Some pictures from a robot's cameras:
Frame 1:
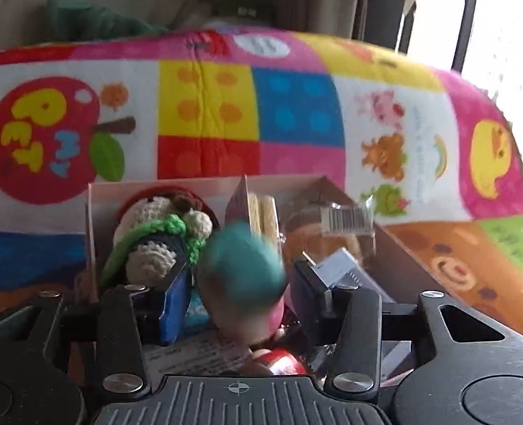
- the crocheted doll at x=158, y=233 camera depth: 185 millimeters
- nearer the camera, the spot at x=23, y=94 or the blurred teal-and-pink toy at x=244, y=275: The blurred teal-and-pink toy at x=244, y=275
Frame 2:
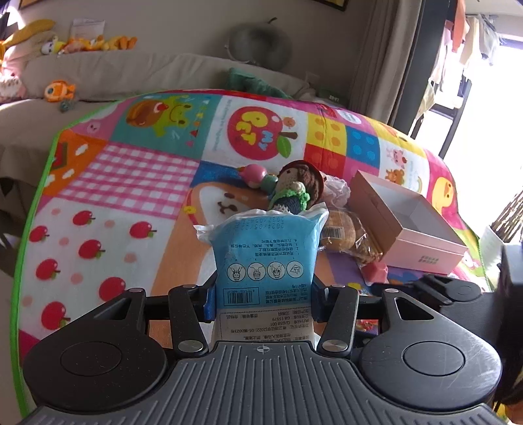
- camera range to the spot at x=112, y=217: 265 millimeters
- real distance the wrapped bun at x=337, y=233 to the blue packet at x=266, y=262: 220 millimeters
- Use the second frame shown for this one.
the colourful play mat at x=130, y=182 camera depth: 337 millimeters
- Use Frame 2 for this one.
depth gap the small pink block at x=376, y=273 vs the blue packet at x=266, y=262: 176 millimeters
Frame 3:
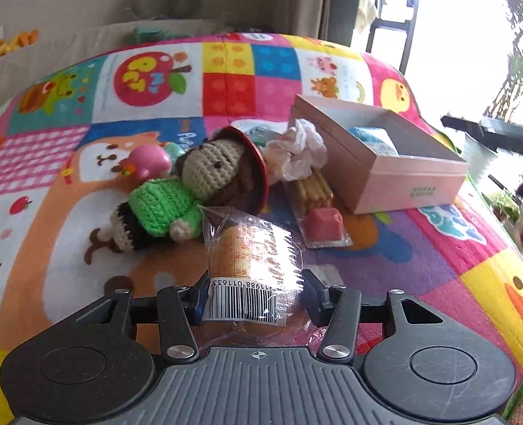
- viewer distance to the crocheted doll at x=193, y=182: 191 millimeters
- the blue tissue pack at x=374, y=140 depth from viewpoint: 302 millimeters
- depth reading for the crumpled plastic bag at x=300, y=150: 252 millimeters
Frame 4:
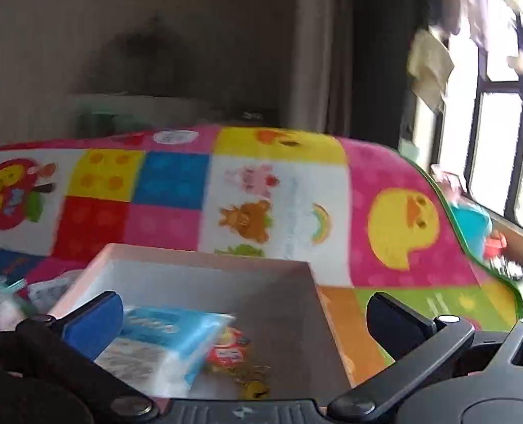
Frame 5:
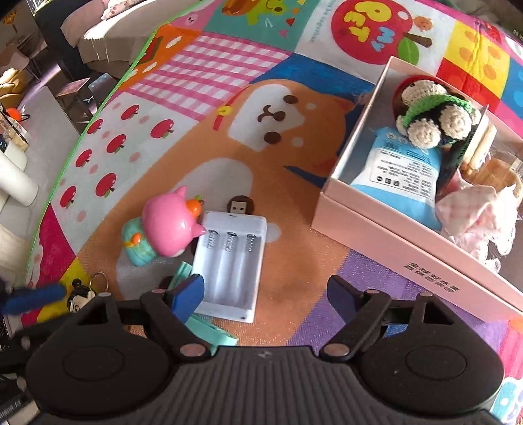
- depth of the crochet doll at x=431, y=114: 131 millimeters
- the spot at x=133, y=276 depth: 181 millimeters
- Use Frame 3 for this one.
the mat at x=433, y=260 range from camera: 221 millimeters
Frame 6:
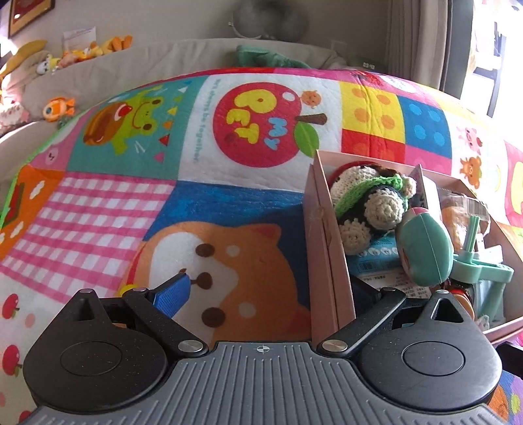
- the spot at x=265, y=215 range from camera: 252 millimeters
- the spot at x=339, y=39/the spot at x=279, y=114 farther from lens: The spot at x=339, y=39
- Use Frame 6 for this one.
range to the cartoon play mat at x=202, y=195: 271 millimeters
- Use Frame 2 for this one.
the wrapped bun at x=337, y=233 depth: 312 millimeters
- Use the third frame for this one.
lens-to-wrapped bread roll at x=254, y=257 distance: 128 millimeters
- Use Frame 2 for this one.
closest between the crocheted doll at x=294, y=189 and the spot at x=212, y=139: The crocheted doll at x=294, y=189
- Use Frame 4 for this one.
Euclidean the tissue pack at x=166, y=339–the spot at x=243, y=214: 274 millimeters
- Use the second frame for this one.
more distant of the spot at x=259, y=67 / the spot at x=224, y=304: The spot at x=259, y=67
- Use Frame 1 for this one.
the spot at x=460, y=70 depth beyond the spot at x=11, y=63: 2037 millimeters
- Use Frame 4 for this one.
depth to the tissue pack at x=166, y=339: 240 millimeters
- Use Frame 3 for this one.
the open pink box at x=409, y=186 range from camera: 260 millimeters
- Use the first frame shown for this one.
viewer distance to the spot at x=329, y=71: 444 millimeters
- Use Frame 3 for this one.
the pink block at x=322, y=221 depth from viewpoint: 220 millimeters
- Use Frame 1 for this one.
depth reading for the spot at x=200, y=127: 362 millimeters
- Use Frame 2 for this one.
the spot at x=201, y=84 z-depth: 973 millimeters
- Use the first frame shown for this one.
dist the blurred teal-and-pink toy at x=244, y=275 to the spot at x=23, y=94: 317 millimeters
